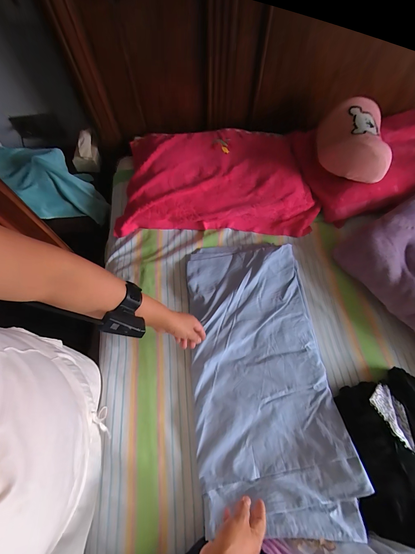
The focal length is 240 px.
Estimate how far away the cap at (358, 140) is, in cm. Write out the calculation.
Edges: (356, 96), (356, 182)
Physical size ~ 26.9 cm
Size in pixels = 182 - 96 = 86 px
Depth = focal length * physical size / size in pixels = 240 * 26.9 / 86 = 75.1 cm
